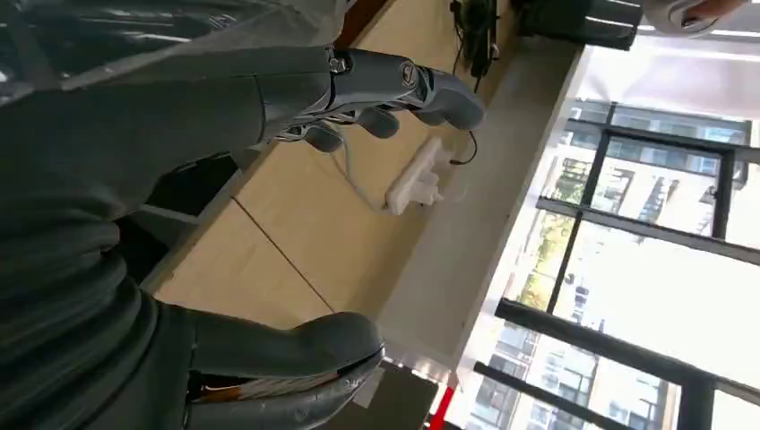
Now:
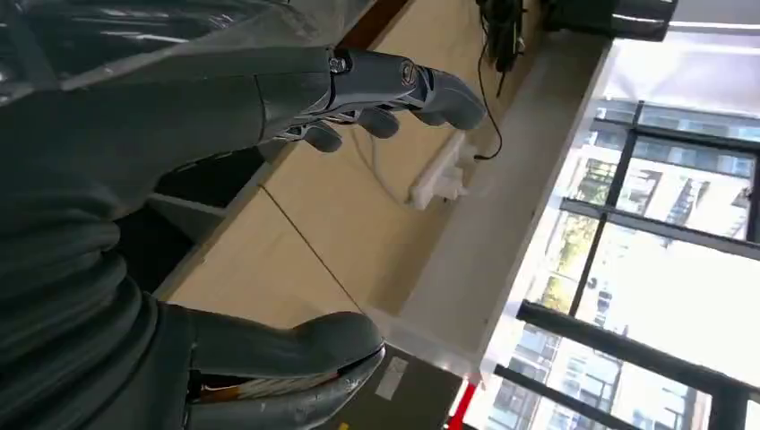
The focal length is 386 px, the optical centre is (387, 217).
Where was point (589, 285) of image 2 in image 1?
[566, 281]
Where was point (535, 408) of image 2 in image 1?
[516, 402]
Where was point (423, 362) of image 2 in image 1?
[399, 369]
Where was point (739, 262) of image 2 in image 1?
[709, 260]
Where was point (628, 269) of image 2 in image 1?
[603, 265]
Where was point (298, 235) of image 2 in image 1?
[273, 244]
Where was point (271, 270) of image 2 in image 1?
[245, 280]
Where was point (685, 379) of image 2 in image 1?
[656, 371]
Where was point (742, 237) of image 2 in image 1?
[709, 233]
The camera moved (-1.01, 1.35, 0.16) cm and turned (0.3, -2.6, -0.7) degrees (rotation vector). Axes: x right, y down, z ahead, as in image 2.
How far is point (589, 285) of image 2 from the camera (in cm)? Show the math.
Match in image 1: (566, 281)
Lens distortion: small
With the camera's turn undone = (566, 281) rotated by (-0.3, 2.6, 0.7) degrees = (587, 287)
Disparity in x = 587 - 589 = -2 px, too small to triangulate
Depth by eye ≈ 193.2 cm
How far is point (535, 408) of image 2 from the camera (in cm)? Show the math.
Match in image 1: (516, 402)
Lens distortion: small
With the camera's turn undone = (516, 402) rotated by (-0.3, 2.6, 0.7) degrees = (534, 409)
Disparity in x = 534 - 535 = -1 px, too small to triangulate
Depth by eye ≈ 180.0 cm
